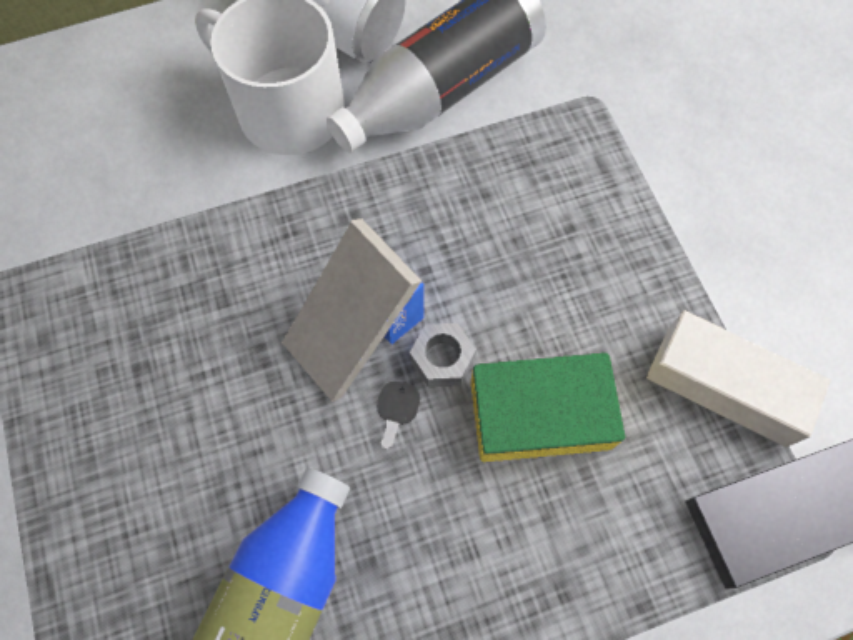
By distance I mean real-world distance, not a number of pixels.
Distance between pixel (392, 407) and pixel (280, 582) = 13.8cm
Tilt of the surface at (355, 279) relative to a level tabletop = 50°
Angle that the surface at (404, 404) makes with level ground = 0°
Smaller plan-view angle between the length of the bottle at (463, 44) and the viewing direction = 49°
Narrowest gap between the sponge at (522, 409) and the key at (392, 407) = 3.5cm
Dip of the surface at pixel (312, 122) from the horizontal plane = 90°
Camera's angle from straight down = 21°
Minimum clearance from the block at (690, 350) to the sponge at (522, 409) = 3.1cm
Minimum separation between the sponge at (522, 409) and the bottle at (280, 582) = 8.5cm
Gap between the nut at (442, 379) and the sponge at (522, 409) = 0.5cm
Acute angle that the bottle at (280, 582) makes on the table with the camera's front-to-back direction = 23°
